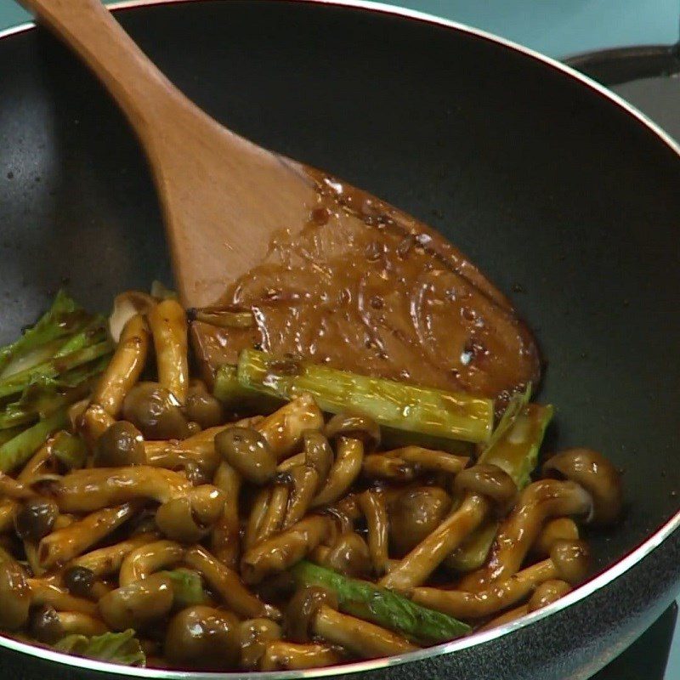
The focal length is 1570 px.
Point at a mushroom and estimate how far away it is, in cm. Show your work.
Location: (511, 588)
Edges: (416, 602), (589, 556)
Span in the image = √((589 − 416)² + (602 − 556)²) = 179 px
Actual span ≈ 3.6 cm
Depth = focal length × actual span ÷ span in the image = 1570 × 3.6 ÷ 179 = 31.6 cm
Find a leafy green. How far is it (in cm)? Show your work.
Location: (382, 606)
Edges: (292, 569), (467, 633)
Span in the image = √((467 − 292)² + (633 − 569)²) = 186 px
Actual span ≈ 3.6 cm
Depth = focal length × actual span ÷ span in the image = 1570 × 3.6 ÷ 186 = 30.4 cm
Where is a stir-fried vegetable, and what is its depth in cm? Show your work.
Location: (370, 398)
Edges: (240, 367), (492, 423)
Span in the image = √((492 − 240)² + (423 − 367)²) = 258 px
Actual span ≈ 5.7 cm
Depth = focal length × actual span ÷ span in the image = 1570 × 5.7 ÷ 258 = 34.7 cm
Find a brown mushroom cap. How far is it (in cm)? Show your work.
Location: (591, 481)
Edges: (563, 451), (620, 513)
Span in the image = √((620 − 563)² + (513 − 451)²) = 84 px
Actual span ≈ 1.8 cm
Depth = focal length × actual span ÷ span in the image = 1570 × 1.8 ÷ 84 = 33.6 cm
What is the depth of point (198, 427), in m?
0.340
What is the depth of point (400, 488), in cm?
33.8
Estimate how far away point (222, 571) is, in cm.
30.4
